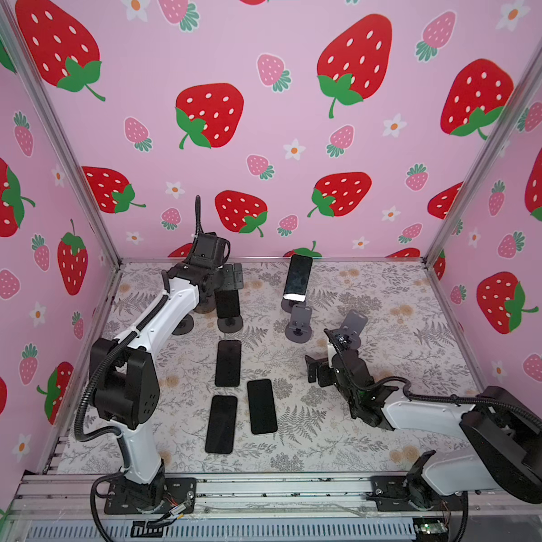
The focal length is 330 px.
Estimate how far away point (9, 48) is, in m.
0.729
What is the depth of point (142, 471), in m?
0.614
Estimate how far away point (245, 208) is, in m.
1.108
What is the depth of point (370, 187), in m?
1.044
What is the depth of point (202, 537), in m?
0.709
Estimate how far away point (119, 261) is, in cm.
125.4
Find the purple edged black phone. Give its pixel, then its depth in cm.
(222, 422), 86.3 cm
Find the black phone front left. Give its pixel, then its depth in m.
(228, 355), 0.966 m
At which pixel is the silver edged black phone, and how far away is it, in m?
(260, 402), 0.882 m
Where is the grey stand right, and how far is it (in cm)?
(355, 322), 95.1 cm
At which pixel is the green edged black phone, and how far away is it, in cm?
(296, 286), 103.7 cm
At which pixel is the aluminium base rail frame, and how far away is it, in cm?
(54, 507), 74.1 cm
